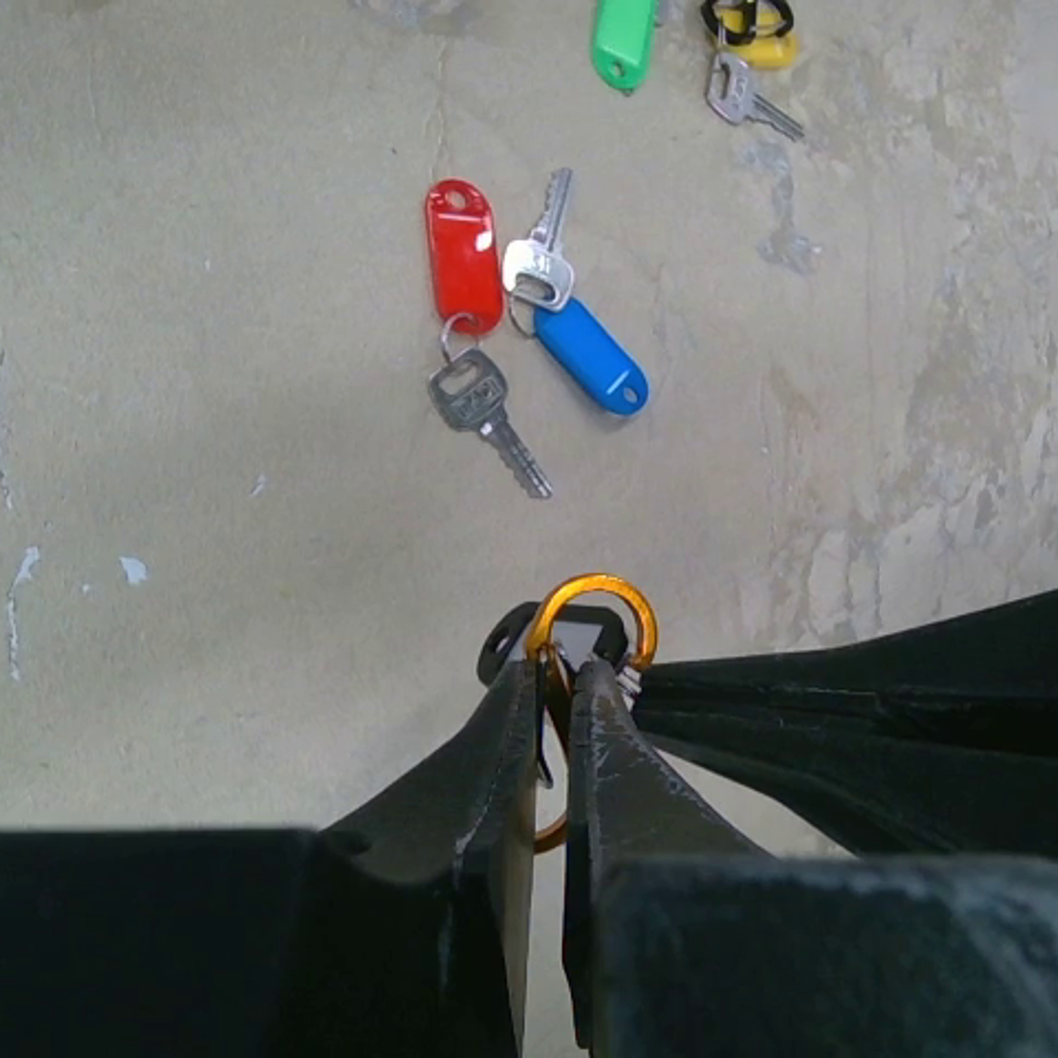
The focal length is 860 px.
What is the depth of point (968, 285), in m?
0.43
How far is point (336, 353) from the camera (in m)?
0.24
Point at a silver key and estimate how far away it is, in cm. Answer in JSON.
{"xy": [732, 98], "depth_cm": 33.7}
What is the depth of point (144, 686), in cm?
21.0
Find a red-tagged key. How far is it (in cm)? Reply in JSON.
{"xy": [457, 210], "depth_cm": 26.4}
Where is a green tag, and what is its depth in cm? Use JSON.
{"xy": [613, 31], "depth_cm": 30.3}
